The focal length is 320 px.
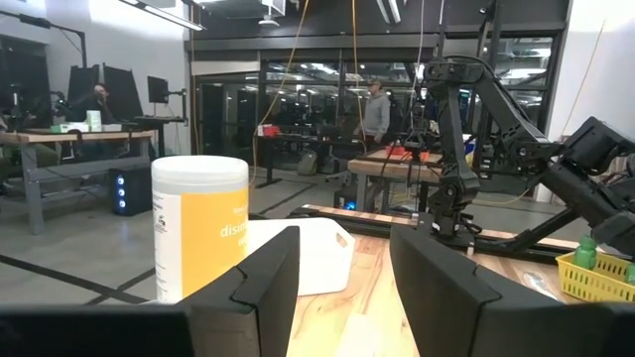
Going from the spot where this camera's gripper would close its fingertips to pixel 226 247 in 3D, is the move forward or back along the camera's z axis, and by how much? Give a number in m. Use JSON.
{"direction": "forward", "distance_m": 0.254}

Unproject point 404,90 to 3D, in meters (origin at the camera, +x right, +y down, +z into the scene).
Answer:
(1.171, -1.263, 4.451)

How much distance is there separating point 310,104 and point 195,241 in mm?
4729

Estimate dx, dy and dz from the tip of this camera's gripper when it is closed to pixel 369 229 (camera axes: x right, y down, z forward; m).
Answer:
(0.113, 0.100, 0.689)

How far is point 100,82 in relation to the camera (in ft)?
10.647

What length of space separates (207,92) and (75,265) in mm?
3571

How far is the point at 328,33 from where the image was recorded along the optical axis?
4682 millimetres

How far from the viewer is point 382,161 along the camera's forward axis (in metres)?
2.232

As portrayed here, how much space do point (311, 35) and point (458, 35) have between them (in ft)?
6.713

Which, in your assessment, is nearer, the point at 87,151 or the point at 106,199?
the point at 87,151

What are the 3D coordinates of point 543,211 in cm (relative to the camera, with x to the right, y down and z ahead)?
(298.2, 40.2, 424.9)

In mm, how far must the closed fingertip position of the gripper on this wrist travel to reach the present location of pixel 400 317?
408

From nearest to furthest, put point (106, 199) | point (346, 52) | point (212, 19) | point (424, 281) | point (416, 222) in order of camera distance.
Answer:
point (424, 281), point (416, 222), point (106, 199), point (346, 52), point (212, 19)

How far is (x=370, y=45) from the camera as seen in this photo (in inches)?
177.63

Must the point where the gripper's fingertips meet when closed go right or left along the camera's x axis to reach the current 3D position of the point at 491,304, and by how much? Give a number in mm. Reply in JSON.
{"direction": "right", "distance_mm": 21}

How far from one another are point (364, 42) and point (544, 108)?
8.276 feet

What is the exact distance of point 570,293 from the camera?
1.767 feet

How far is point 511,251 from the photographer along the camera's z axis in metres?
0.695

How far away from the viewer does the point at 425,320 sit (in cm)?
8.1

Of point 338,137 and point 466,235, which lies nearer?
point 466,235

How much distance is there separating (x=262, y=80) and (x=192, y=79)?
3.965ft

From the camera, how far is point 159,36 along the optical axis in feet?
15.577

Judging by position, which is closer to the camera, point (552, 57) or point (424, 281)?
point (424, 281)

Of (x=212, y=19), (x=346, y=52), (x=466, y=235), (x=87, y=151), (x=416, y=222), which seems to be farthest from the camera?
(x=212, y=19)

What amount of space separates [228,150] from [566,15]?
499.3 centimetres

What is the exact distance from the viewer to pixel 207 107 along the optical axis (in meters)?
5.281

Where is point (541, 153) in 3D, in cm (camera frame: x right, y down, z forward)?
(38.5, -5.0, 55.4)
